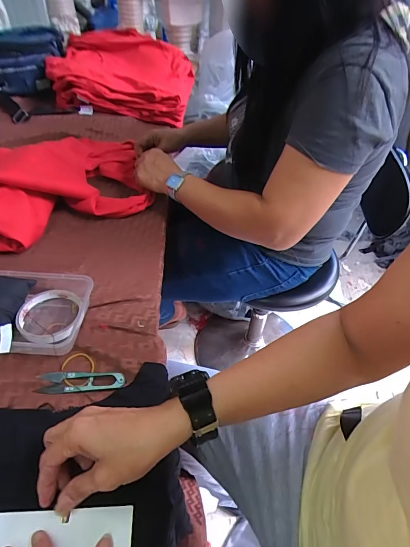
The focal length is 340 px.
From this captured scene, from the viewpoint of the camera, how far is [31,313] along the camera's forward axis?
480 millimetres

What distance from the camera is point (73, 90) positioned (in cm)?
90.7

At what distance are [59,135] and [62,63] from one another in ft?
0.77

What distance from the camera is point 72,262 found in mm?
552

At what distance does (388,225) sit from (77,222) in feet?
2.08

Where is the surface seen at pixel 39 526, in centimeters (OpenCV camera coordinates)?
(-15.1, 23.1, 31.2)

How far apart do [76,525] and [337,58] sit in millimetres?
621

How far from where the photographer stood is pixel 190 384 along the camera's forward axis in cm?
32.2

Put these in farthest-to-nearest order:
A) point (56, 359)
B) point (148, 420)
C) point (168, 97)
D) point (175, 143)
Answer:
1. point (168, 97)
2. point (175, 143)
3. point (56, 359)
4. point (148, 420)

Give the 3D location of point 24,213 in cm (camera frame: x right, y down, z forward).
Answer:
(-30.0, -10.0, 57.0)

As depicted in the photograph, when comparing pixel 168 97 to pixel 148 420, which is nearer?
pixel 148 420

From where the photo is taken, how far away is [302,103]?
0.52 meters

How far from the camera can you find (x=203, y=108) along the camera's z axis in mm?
1140

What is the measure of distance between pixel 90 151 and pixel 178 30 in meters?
0.78

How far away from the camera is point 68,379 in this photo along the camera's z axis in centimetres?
41.4

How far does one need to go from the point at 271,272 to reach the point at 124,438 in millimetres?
490

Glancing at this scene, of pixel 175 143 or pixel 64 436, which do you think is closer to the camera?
pixel 64 436

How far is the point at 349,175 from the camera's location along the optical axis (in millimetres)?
514

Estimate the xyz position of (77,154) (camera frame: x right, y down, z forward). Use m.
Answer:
(-0.269, -0.253, 0.726)

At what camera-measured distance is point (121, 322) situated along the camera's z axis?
481 millimetres

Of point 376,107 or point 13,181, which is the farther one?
point 13,181

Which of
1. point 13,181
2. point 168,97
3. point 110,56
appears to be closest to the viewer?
point 13,181

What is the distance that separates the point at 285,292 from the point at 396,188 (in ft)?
1.01
